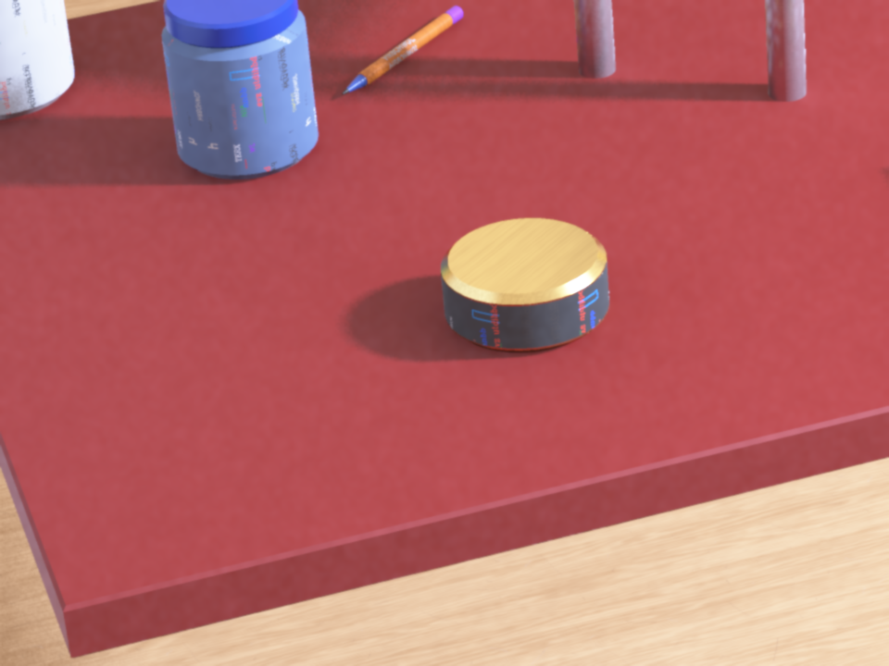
Input: Where along the depth axis is the can at (525, 285), counting from the camera? Tell me briefly.
Output: The camera depth at the can at (525, 285) is 1.70 m.
Input: Assess if the spot at (469, 303) is at a larger distance from the camera than the pen at (406, 49).
Output: No
Input: camera to the spot at (295, 154) longer than camera to the spot at (591, 448)?
Output: Yes
Input: What is the Euclidean distance between the spot at (256, 173) and the spot at (469, 303)? Use a full sentence.
Output: The 3D distance between the spot at (256, 173) and the spot at (469, 303) comes to 0.23 m.
Input: Find the distance between the spot at (768, 453) and the camera. Tell me briefly.
Output: The camera depth at the spot at (768, 453) is 1.63 m.
Input: Guess how far the jar at (239, 85) is from the lens. Use a full sentence.
Output: The distance between the lens and the jar at (239, 85) is 1.85 m.
Input: Estimate, in the real 3D scene, the distance from the pen at (406, 49) to the jar at (239, 85). Use a full sentence.
Output: distance from the pen at (406, 49) to the jar at (239, 85) is roughly 0.17 m
Input: From the camera, how far is the spot at (545, 345)? Use a full sentence.
Output: The distance from the camera to the spot at (545, 345) is 1.70 m.
